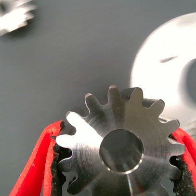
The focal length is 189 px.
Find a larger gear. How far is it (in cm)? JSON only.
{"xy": [123, 146], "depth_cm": 7.4}
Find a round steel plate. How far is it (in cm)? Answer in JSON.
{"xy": [164, 61], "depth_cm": 18.7}
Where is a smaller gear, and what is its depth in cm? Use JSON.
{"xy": [2, 7], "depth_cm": 16.6}
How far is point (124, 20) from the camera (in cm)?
18.5
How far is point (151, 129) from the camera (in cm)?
7.3
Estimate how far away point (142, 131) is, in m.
0.072
